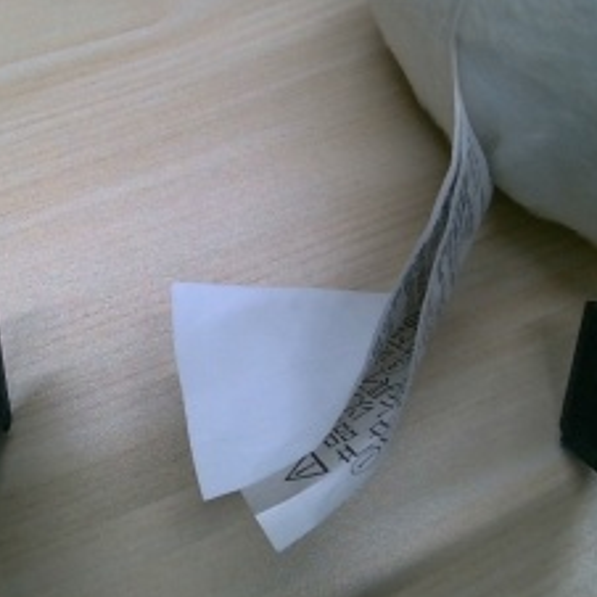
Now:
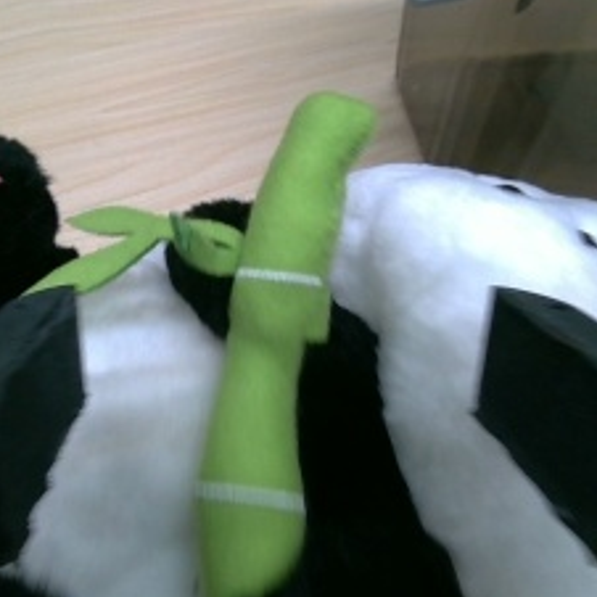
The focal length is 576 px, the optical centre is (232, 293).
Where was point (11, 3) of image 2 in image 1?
out of view
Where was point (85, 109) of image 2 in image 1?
out of view
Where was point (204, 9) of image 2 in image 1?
out of view
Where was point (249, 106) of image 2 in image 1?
out of view
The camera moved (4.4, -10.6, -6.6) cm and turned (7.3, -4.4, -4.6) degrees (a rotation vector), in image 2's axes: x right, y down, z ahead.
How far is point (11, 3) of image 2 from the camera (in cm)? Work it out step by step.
Same point in image 1: out of view, so can't triangulate
Depth ~ 39.1 cm
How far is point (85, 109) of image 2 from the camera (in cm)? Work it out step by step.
Same point in image 1: out of view, so can't triangulate
Depth ~ 32.4 cm
